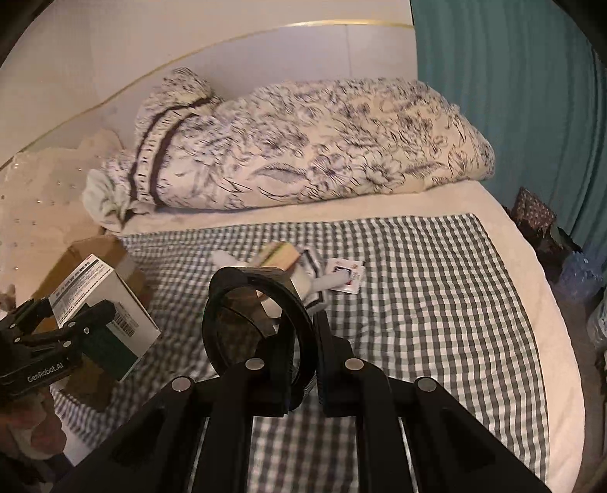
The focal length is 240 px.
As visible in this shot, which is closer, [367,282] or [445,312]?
[445,312]

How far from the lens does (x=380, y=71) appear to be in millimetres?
886

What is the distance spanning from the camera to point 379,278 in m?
0.366

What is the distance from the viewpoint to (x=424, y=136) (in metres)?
0.526

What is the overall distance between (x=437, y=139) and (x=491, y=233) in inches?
11.47

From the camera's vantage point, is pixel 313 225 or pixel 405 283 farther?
pixel 313 225

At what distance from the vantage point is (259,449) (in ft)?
0.648

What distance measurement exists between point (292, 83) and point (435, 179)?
21.57 inches

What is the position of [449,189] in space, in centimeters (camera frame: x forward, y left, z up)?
(53.9, -38.9, 15.4)

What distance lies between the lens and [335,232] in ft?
1.546

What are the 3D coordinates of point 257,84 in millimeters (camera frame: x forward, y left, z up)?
(1013, 234, 838)

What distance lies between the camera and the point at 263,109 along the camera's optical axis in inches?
23.70

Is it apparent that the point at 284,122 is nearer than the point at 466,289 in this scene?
No

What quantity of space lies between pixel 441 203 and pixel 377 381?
21.88 inches

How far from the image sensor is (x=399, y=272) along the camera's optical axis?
1.218 ft

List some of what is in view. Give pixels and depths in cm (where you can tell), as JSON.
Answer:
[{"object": "checked cloth", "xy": [438, 306], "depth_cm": 30.6}, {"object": "teal curtain", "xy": [516, 93]}, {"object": "folded floral quilt", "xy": [303, 151], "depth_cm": 53.0}, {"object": "small white sachet", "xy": [345, 275], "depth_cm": 30.4}]

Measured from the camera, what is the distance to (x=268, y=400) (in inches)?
2.43

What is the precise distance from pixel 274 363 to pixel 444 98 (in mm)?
1046
